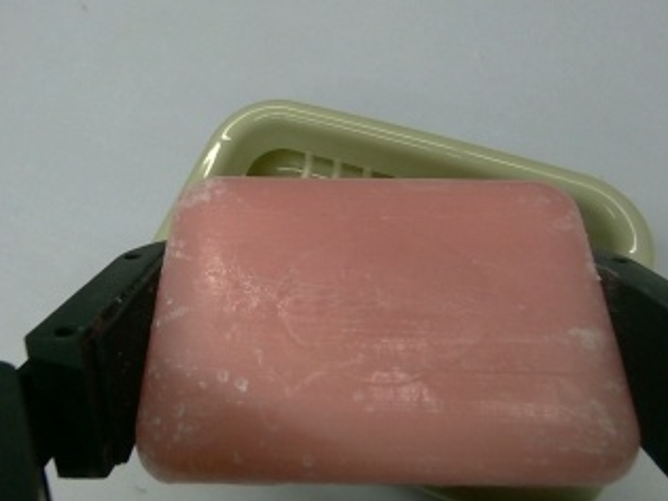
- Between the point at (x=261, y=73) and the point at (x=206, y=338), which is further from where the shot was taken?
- The point at (x=261, y=73)
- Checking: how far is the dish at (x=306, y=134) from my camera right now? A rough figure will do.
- 0.14 m
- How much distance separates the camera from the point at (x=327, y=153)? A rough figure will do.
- 0.14 m
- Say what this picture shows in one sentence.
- A black gripper is holding a pink bar that looks like soap in front of a pale green dish.
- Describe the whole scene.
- A pink, rounded bar that looks like soap, with whitish marks on its surface, is held between two black gripper jaws. Behind it, partly hidden, is a glossy pale green dish with a slotted bottom. The background is a plain, light grey surface.
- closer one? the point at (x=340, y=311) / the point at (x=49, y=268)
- The point at (x=340, y=311)
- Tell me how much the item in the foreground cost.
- I can't tell its price from the photo.
